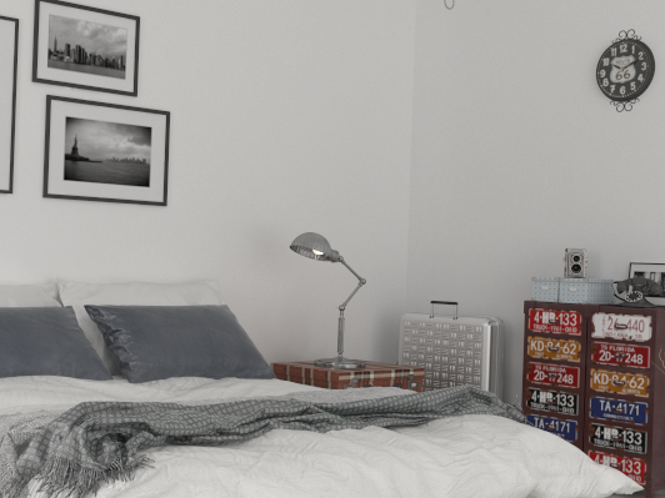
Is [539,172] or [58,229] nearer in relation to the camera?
[58,229]

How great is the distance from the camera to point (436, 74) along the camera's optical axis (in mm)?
6842

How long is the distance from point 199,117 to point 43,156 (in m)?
0.97

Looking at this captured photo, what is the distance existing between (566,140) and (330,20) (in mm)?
1499

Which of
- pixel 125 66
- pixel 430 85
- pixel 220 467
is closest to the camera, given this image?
pixel 220 467

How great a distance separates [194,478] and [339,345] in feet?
9.50

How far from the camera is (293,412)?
3769mm

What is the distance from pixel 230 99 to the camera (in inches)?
234

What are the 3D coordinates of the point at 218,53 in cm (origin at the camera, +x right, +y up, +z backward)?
(-61, 104, -586)

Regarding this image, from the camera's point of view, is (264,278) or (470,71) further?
(470,71)

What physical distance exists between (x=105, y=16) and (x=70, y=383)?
1.96m

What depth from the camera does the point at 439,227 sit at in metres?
6.79

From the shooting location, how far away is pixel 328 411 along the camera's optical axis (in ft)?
12.9

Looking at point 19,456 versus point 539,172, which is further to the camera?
point 539,172

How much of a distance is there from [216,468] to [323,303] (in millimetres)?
3399

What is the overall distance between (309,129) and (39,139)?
176 cm

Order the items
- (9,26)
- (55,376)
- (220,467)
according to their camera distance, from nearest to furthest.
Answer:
(220,467)
(55,376)
(9,26)

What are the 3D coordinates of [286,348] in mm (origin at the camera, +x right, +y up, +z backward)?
(-259, -564, -6254)

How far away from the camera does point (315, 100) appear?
20.9ft

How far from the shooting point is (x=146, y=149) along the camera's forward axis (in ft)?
18.2

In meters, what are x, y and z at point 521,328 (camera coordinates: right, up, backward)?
(1.05, -0.45, -6.35)

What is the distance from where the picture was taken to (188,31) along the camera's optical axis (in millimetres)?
5724

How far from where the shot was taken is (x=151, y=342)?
15.8ft
